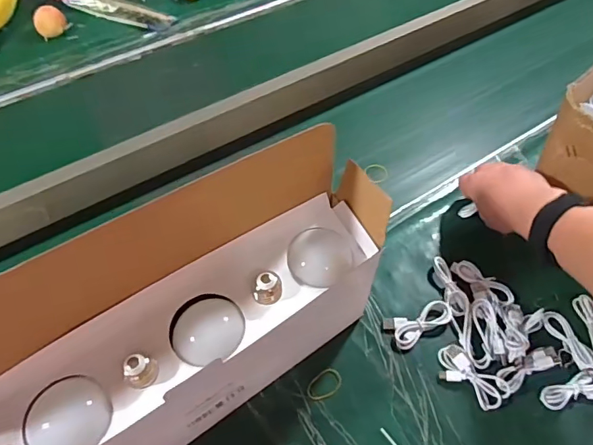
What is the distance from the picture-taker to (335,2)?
0.963 m

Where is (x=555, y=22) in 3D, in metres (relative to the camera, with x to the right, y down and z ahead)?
(0.535, -0.412, 0.935)

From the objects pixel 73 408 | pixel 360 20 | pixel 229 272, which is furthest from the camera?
pixel 360 20

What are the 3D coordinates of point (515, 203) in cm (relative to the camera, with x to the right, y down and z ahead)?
(23.6, -2.0, 49.0)

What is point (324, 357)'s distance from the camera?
1.651ft

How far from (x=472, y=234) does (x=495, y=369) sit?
0.175 meters

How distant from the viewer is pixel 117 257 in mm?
505

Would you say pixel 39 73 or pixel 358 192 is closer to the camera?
pixel 358 192

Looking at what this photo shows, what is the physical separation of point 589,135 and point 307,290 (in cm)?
34.9

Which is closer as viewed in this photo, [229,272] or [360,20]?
[229,272]

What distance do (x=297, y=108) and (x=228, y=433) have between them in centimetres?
46.0

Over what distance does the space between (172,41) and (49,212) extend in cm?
40.3

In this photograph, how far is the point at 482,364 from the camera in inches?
19.15

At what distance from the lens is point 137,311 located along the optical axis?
15.54 inches

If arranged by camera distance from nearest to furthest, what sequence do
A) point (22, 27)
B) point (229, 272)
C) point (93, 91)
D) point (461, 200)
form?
point (229, 272), point (461, 200), point (93, 91), point (22, 27)

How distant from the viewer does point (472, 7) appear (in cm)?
76.5

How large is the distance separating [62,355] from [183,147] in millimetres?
377

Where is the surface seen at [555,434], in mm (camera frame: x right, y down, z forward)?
(258, 211, 451)

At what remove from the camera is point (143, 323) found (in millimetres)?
391

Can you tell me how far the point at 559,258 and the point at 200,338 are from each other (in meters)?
0.328

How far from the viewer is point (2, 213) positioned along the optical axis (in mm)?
569

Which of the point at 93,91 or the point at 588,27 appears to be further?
the point at 588,27

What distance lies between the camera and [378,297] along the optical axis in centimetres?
53.9
